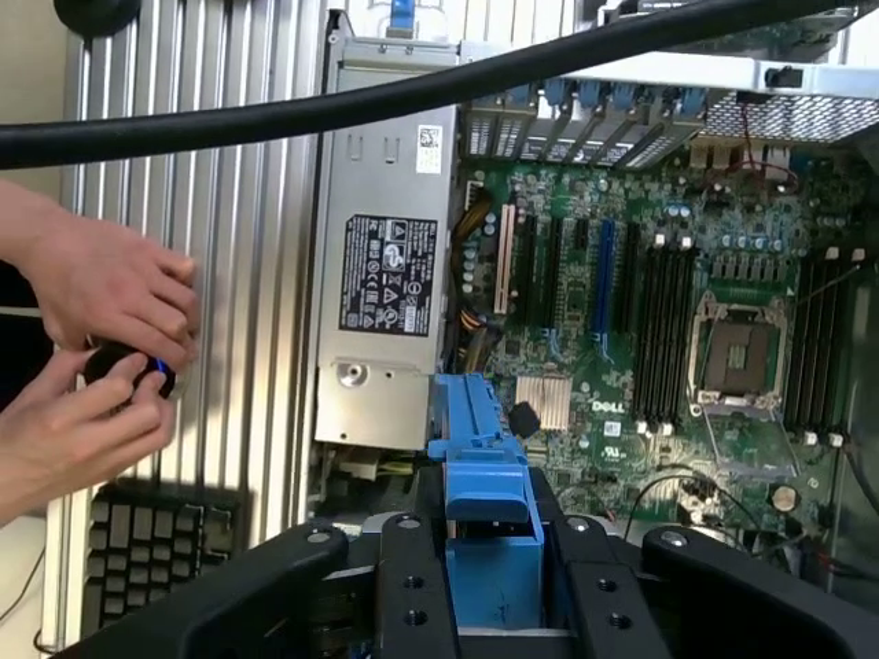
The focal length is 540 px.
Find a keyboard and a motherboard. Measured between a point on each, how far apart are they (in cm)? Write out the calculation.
Keyboard: pixel (151, 541), depth ≈ 45.6 cm
Motherboard: pixel (659, 315), depth ≈ 44.1 cm
Offset in the image plane ≈ 46.7 cm
Depth offset = 45.6 − 44.1 = 1.5 cm
Distance = √(offset in the image plane² + depth offset²) = √(46.7² + 1.5²) = 46.7 cm
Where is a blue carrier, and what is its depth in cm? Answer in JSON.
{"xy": [481, 482], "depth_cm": 11.9}
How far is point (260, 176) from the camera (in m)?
0.46
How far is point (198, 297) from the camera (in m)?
0.47
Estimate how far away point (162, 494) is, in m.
0.47
